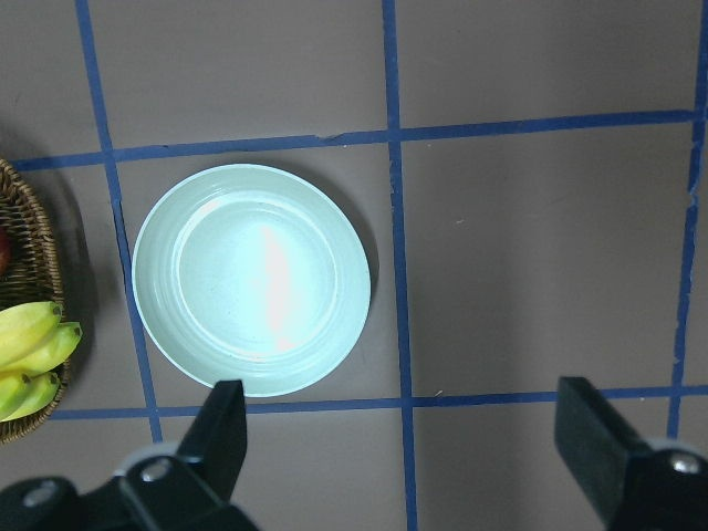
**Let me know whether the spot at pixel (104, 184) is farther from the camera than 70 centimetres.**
no

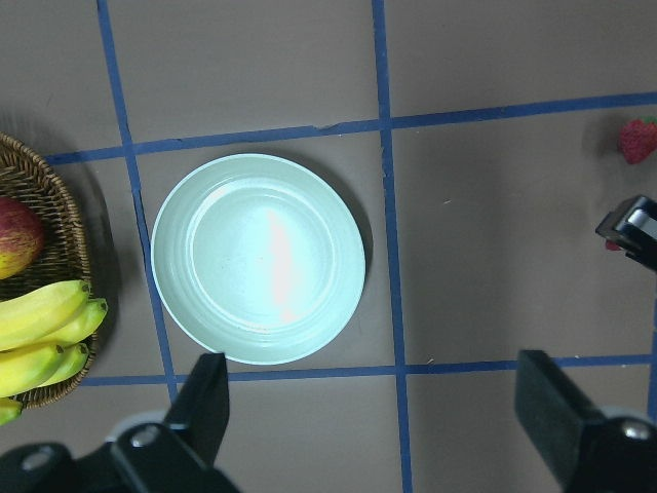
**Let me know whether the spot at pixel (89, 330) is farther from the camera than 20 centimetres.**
yes

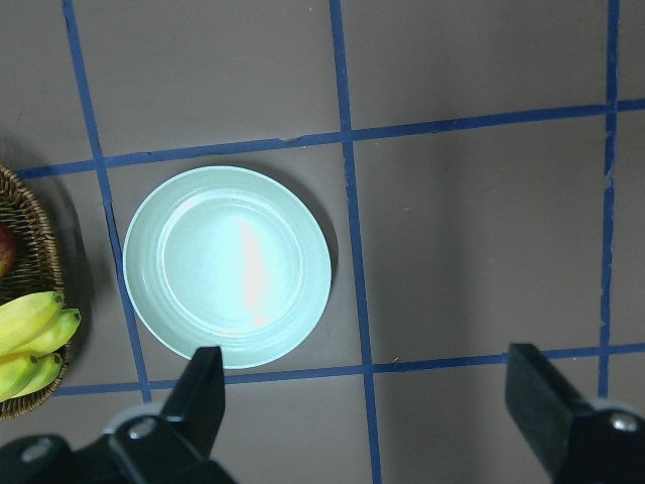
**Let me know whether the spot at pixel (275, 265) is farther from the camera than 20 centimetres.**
yes

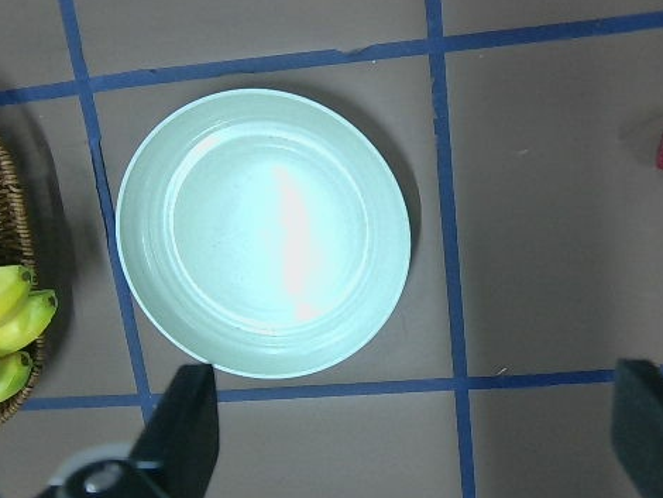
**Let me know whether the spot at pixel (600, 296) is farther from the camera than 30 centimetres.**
yes

